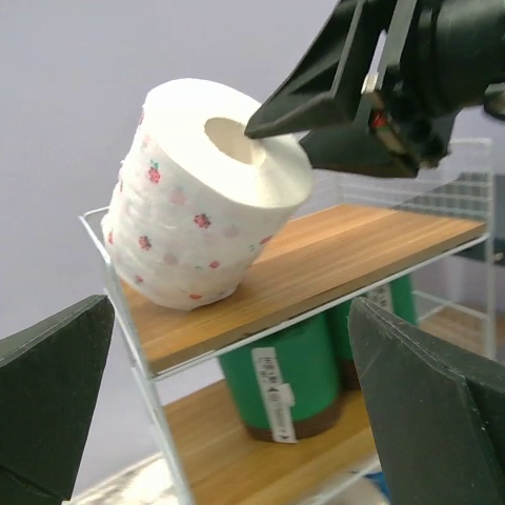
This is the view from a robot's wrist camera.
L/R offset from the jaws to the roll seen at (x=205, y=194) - 0.5 inches left
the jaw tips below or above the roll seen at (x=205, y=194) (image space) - below
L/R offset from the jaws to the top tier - 3.3 inches right
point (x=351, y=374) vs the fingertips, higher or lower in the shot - lower
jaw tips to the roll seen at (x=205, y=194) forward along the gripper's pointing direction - 3.2 inches
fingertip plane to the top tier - 5.7 inches
